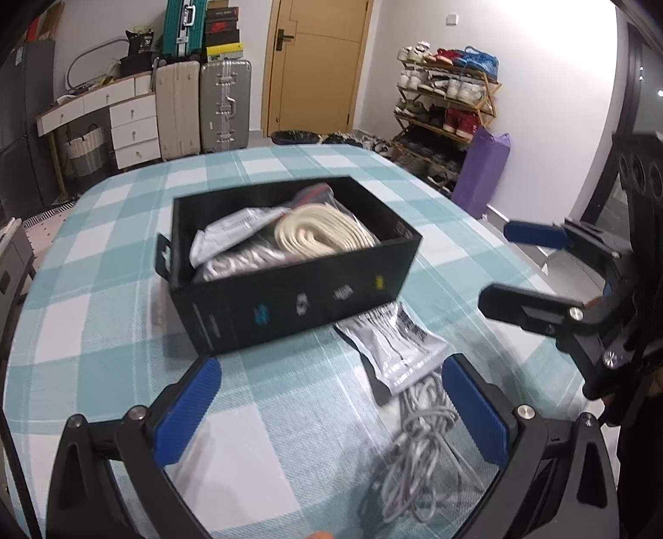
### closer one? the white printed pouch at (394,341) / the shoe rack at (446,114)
The closer one is the white printed pouch.

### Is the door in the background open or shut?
The door in the background is shut.

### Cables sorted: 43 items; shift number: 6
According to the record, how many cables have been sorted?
The record states that 43 items have been sorted.

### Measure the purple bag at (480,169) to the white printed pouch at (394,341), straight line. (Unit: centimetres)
Straight line: 134 centimeters.

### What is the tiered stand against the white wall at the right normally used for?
Storing shoes

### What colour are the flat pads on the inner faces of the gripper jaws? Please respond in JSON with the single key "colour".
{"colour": "blue"}

